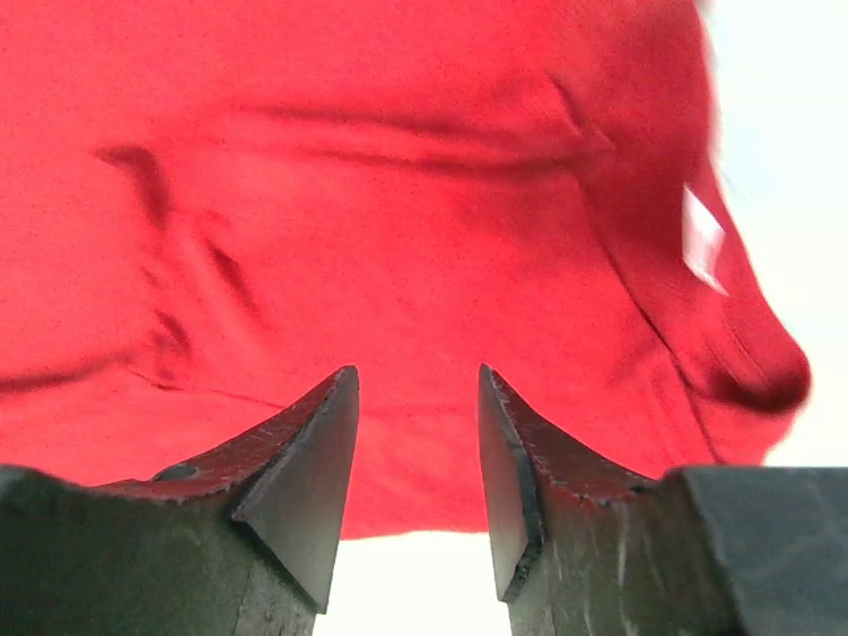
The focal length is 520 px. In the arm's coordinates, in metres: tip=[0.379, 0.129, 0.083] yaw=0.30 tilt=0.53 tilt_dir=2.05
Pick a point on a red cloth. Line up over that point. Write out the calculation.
Red cloth: at (260, 195)
Going straight down, the gripper lands at: (441, 301)
Offset right in the picture ≈ -0.071 m
Offset up in the picture ≈ 0.043 m
Picture right, in the arm's axes = (cos(yaw), sin(yaw)) = (cos(0.30), sin(0.30)) = (0.955, 0.296)
Picture up, in the arm's axes = (-sin(yaw), cos(yaw)) = (-0.296, 0.955)
Move = offset right × picture right + offset up × picture up = -0.071 × (0.955, 0.296) + 0.043 × (-0.296, 0.955) = (-0.081, 0.020) m
Goal = tip + move = (0.379, 0.129) + (-0.081, 0.020) = (0.298, 0.149) m
Length of the move = √((-0.081)² + 0.020²) = 0.083 m
Lined up already (within 0.02 m)? 0.083 ≥ 0.02, so no
